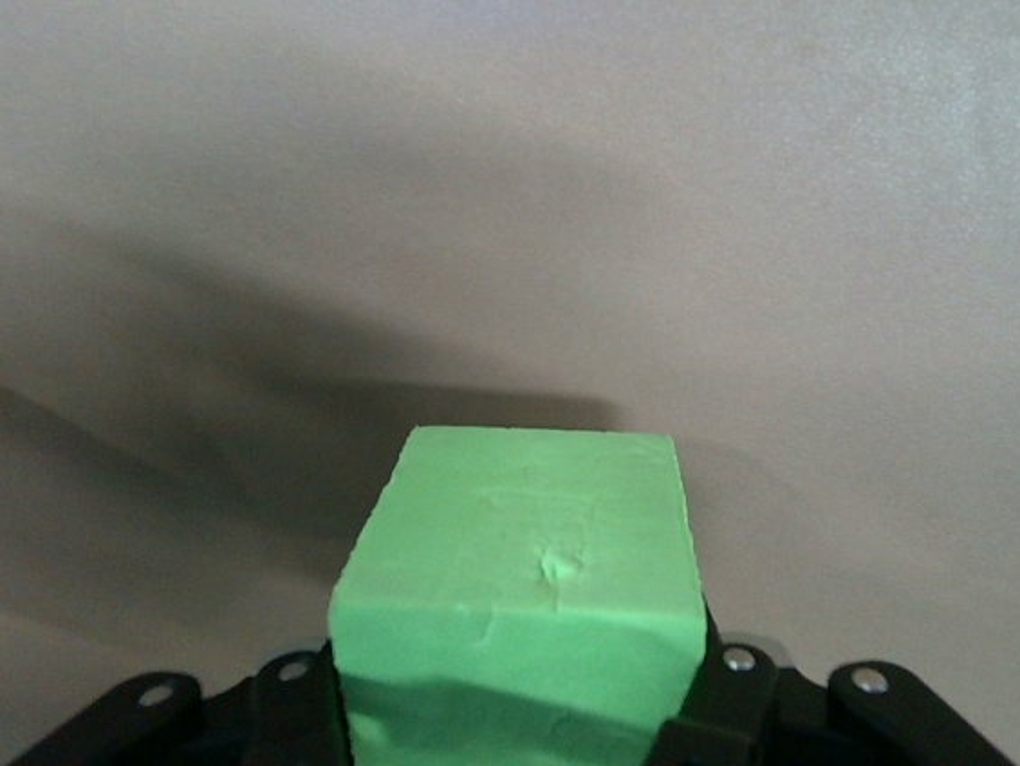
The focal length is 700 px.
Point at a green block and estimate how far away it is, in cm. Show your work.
Location: (519, 613)
Opposite edges: (333, 596), (701, 596)
Apparent size = 701 − 333 = 368 px
Actual size ≈ 5.8 cm
Distance from the camera = focal length × actual size ÷ apparent size = 700 × 5.8 ÷ 368 = 11.0 cm
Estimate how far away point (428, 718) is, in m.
0.11
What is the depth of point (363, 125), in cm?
16.8
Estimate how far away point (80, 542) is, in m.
0.21
